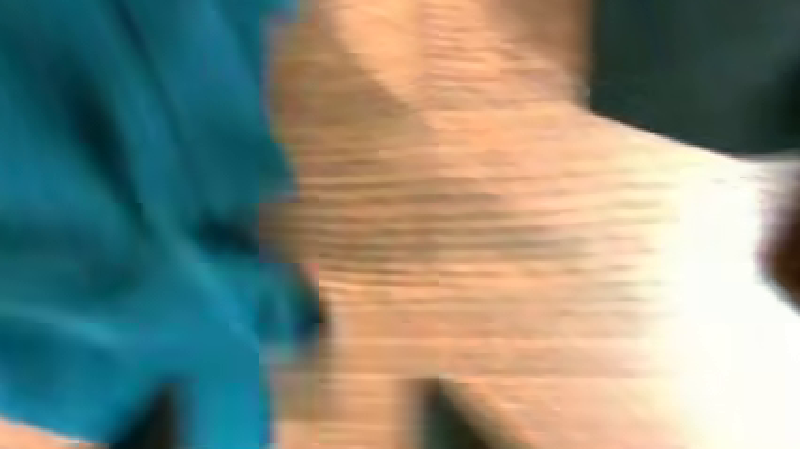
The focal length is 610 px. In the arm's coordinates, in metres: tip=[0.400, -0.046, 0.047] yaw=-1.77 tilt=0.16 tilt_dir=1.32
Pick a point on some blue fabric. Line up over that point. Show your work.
Blue fabric: at (0, 0)
Going straight down, the gripper lands at: (351, 229)
Offset right in the picture ≈ -0.080 m
Offset up in the picture ≈ 0.052 m
Picture right, in the arm's axes = (cos(yaw), sin(yaw)) = (cos(-1.77), sin(-1.77)) = (-0.198, -0.980)
Picture up, in the arm's axes = (-sin(yaw), cos(yaw)) = (0.980, -0.198)
Move = offset right × picture right + offset up × picture up = -0.080 × (-0.198, -0.980) + 0.052 × (0.980, -0.198) = (0.067, 0.068) m
Goal = tip + move = (0.400, -0.046) + (0.067, 0.068) = (0.467, 0.022) m
Length of the move = √(0.067² + 0.068²) = 0.095 m
Lined up already (within 0.02 m)? 0.095 ≥ 0.02, so no
